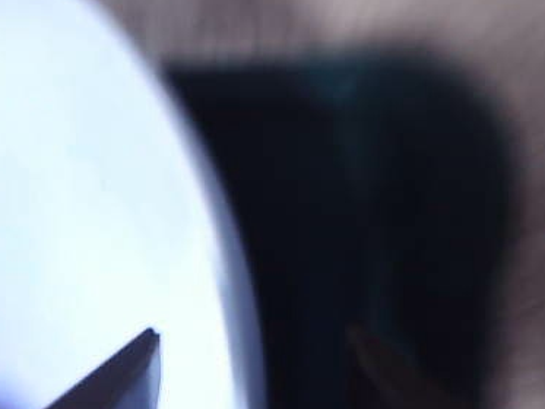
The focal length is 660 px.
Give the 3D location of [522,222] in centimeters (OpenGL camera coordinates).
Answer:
(4.3, -0.3, -11.5)

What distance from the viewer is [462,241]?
4.70 inches

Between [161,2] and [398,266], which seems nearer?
[398,266]

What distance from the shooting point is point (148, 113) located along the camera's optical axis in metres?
0.152

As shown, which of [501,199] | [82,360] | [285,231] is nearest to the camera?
[501,199]

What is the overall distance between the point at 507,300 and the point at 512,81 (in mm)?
38

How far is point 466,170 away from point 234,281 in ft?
0.154

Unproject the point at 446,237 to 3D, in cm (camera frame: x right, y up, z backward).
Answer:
(3.1, -0.6, -12.1)

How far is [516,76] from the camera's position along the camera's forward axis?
4.48 inches

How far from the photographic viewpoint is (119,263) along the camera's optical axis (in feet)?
0.554

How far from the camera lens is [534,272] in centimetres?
11.5

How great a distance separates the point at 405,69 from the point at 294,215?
38 mm

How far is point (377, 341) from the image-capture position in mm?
119

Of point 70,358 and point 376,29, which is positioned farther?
point 70,358

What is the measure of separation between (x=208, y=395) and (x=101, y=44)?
0.085m

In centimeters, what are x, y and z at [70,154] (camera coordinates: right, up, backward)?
(-5.4, 1.4, -17.5)

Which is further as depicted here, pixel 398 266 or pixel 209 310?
pixel 209 310

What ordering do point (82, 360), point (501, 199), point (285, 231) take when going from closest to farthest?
point (501, 199) → point (285, 231) → point (82, 360)

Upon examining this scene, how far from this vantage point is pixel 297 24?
13.9cm

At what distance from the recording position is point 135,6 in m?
0.166

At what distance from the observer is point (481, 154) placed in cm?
11.7

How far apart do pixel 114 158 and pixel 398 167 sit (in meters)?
0.074

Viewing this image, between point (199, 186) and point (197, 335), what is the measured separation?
4.3cm
